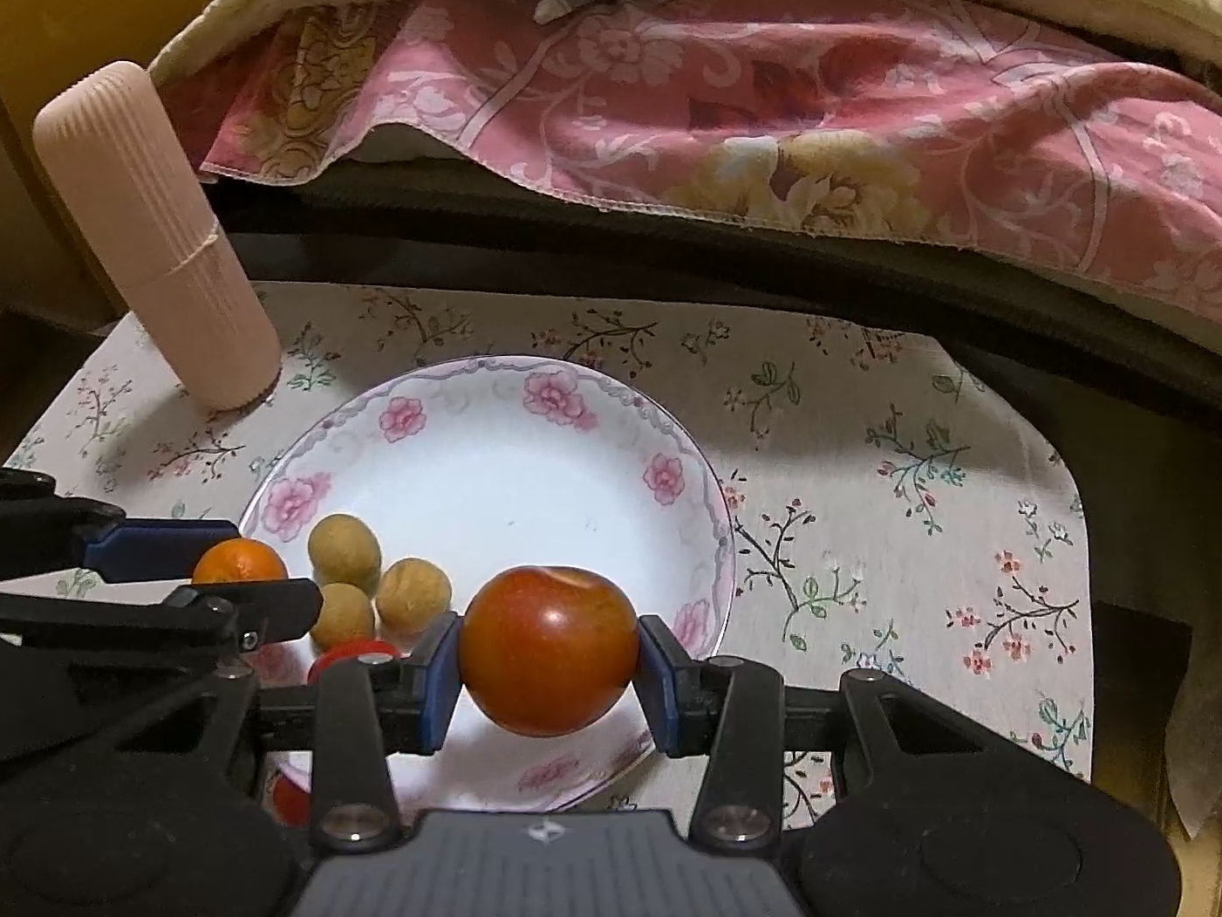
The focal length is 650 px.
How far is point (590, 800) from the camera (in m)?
0.19
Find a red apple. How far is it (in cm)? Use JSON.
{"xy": [548, 653], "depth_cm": 12.0}
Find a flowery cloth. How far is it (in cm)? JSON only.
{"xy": [888, 483], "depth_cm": 23.8}
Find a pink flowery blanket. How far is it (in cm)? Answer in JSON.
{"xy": [755, 81], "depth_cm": 19.0}
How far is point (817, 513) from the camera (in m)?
0.24
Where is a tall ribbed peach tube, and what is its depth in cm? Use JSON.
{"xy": [159, 239], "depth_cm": 23.0}
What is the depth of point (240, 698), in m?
0.08
